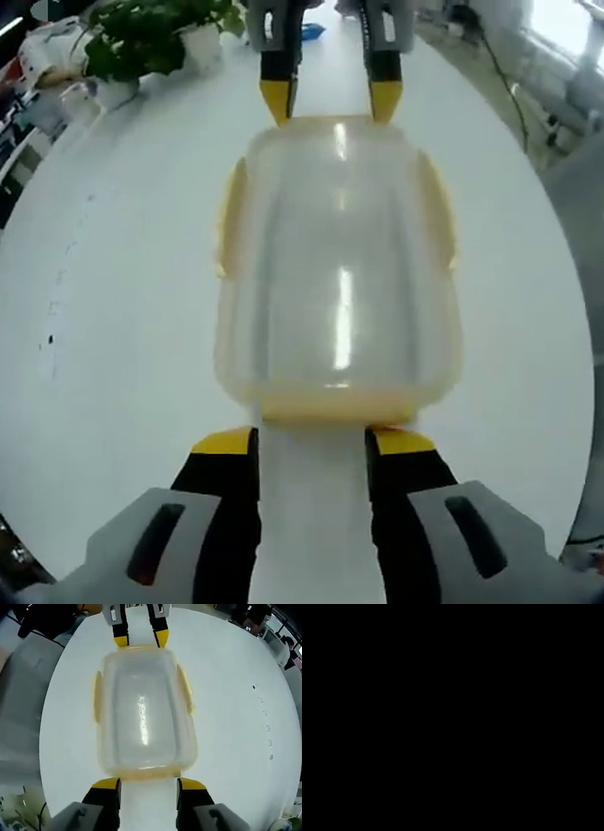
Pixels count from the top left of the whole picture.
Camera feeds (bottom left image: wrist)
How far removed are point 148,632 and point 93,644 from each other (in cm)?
16.4

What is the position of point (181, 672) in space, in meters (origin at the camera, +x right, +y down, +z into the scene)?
(0.065, -0.095, 0.229)

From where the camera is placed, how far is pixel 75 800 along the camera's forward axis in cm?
14.7

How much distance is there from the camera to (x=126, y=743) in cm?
18.6

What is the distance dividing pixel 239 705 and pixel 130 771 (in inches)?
10.97

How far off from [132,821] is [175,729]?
0.189 meters

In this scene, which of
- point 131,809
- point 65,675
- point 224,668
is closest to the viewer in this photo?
point 131,809

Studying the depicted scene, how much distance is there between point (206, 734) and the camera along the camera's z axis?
196 millimetres

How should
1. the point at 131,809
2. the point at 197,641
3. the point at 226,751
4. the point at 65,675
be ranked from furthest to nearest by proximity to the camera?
the point at 197,641, the point at 65,675, the point at 226,751, the point at 131,809

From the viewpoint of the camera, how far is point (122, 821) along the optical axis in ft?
0.466

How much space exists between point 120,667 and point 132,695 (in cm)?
7.8

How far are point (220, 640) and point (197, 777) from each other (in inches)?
17.36

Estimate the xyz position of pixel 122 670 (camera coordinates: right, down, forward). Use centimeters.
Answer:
(-6.0, -10.0, 22.8)

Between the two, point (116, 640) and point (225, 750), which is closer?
point (116, 640)

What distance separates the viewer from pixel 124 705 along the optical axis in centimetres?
20.6

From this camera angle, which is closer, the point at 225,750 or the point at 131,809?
the point at 131,809

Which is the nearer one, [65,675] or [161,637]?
[161,637]

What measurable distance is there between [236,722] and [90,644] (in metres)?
0.437

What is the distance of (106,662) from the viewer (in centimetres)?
23.6

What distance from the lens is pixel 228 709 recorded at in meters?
0.212

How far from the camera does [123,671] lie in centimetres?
22.8

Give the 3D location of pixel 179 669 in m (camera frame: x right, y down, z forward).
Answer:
(0.063, -0.106, 0.234)

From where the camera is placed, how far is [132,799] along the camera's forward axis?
0.158 metres
